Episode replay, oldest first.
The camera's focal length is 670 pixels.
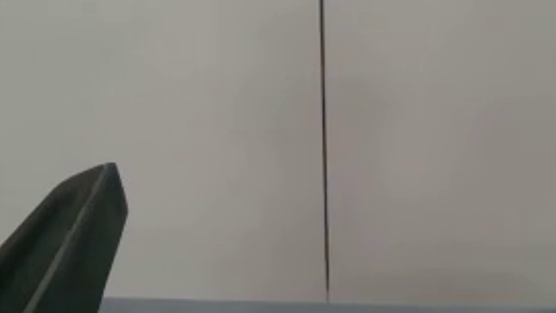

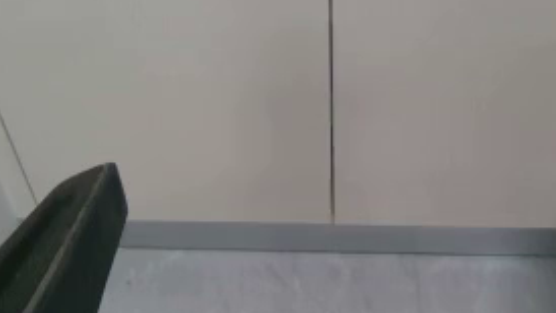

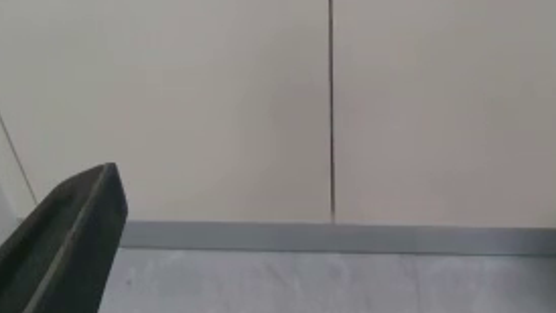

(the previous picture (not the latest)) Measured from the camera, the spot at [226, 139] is 74 cm away.
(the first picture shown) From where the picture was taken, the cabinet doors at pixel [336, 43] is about 51 cm away.
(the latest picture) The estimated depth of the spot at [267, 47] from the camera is 67 cm.
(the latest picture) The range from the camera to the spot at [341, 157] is 75 cm.
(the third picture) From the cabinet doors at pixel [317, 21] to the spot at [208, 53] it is 12 cm.
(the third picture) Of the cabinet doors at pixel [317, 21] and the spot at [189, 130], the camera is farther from the spot at [189, 130].
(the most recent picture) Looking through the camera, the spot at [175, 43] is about 67 cm away.
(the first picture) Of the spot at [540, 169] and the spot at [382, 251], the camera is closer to the spot at [540, 169].
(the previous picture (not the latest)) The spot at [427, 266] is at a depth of 88 cm.
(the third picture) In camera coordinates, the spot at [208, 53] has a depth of 68 cm.
